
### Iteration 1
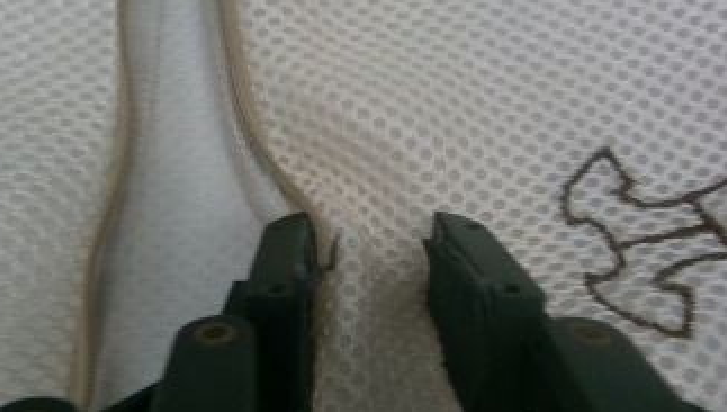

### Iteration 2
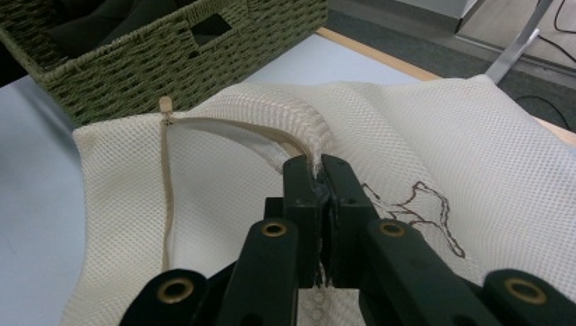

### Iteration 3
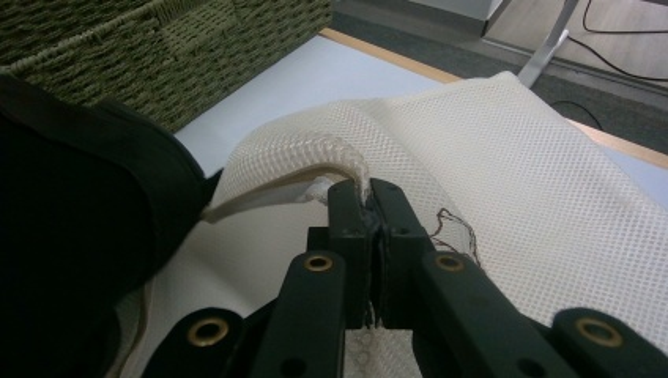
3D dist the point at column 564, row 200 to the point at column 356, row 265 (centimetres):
27
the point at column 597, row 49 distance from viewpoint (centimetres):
148
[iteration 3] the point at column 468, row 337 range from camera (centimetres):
5
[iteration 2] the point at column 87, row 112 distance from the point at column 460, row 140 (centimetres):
38
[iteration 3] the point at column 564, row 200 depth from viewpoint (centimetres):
28
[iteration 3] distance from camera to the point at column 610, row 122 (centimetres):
124
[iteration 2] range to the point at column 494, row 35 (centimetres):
150
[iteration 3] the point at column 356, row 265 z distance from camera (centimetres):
8
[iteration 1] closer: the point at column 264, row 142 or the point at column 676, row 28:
point at column 264, row 142
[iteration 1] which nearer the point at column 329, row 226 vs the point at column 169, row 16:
point at column 329, row 226
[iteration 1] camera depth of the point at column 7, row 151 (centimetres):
11
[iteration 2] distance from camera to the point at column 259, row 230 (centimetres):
7
